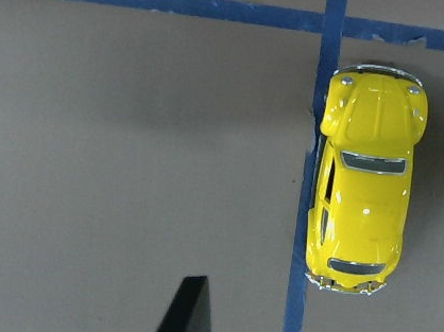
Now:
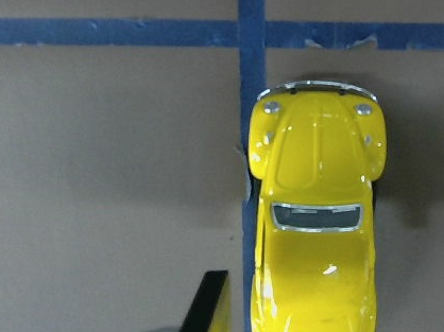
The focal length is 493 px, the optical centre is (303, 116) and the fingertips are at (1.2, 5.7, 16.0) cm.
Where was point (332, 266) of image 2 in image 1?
[381, 199]
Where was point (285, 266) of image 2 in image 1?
[347, 195]
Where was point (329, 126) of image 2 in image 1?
[388, 100]
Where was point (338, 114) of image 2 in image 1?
[395, 91]
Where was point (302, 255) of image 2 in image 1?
[360, 188]
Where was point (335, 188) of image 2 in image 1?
[388, 145]
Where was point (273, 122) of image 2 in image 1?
[347, 92]
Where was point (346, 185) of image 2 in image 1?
[397, 143]
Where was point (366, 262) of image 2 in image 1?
[406, 200]
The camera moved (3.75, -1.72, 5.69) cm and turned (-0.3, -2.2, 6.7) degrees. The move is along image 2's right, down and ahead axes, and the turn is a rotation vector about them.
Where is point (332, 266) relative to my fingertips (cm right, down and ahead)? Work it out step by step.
In image 1: (381, 199)
Lens distortion: small
With the camera's turn undone = (381, 199) rotated by (0.3, 2.2, -6.7) degrees = (410, 186)
Parallax in y = 186 - 266 = -80 px
Pixels from centre = 186 - 116 = 70 px
Depth = (focal length · move down - pixels from centre · move ahead) / parallax = (493 · (-1.72) - 70 · 5.69) / (-80) = (-847.96 - 398.3) / (-80) = -1246.26 / (-80) = 15.6 cm
Right of the camera = (x - centre x) · depth / focal length = (332 - 303) · 15.6 / 493 = 0.9 cm
Down from the camera = (y - centre y) · depth / focal length = (266 - 116) · 15.6 / 493 = 4.7 cm
Offset = (right, down, depth) - fingertips = (0.9, 4.7, 15.6) - (1.2, 5.7, 16.0) = (-0.3, -1.0, -0.4) cm
Between the fingers? maybe
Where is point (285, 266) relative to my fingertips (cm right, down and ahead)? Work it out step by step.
In image 1: (347, 195)
Lens distortion: small
With the camera's turn undone = (347, 195) rotated by (0.3, 2.2, -6.7) degrees = (375, 186)
Parallax in x = 375 - 285 = 90 px
Pixels from centre = 375 - 303 = 72 px
Depth = (focal length · move right - pixels from centre · move ahead) / parallax = (493 · 3.75 - 72 · 5.69) / 90 = (1848.75 - 409.68) / 90 = 1439.07 / 90 = 16.0 cm
Right of the camera = (x - centre x) · depth / focal length = (285 - 303) · 16.0 / 493 = -0.6 cm
Down from the camera = (y - centre y) · depth / focal length = (266 - 116) · 16.0 / 493 = 4.9 cm
Offset = (right, down, depth) - fingertips = (-0.6, 4.9, 16.0) - (1.2, 5.7, 16.0) = (-1.8, -0.8, 0.0) cm
Between the fingers? yes
